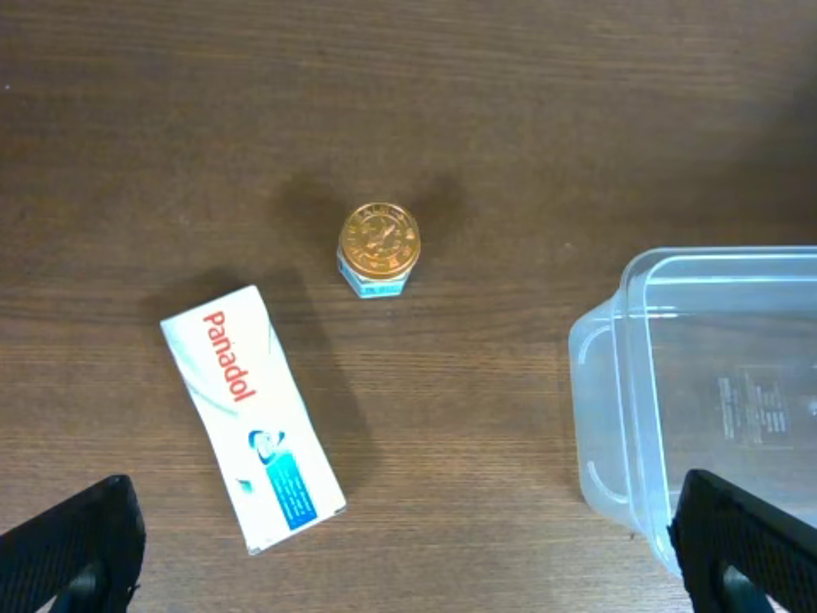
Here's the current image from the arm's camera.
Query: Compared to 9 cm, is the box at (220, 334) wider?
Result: Nope
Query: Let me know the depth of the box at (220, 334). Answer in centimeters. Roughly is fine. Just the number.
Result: 27
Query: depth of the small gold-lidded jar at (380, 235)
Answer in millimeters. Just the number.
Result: 271
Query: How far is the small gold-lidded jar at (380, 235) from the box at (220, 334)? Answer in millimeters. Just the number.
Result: 93
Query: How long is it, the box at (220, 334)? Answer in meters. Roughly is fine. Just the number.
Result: 0.12
